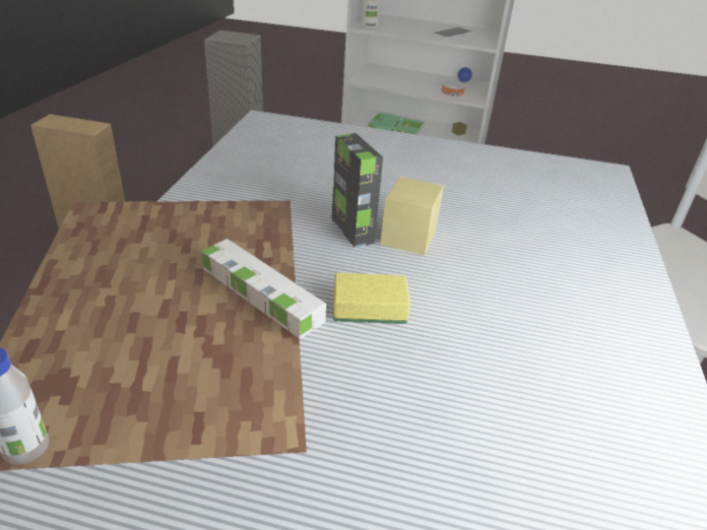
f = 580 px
The box at (264,288) lies at roughly 80.6 centimetres from the camera.
The depth of the sponge at (370,298) is 79.9 centimetres.
Judging by eye, the bottle at (9,407) is 55.8 centimetres from the camera.
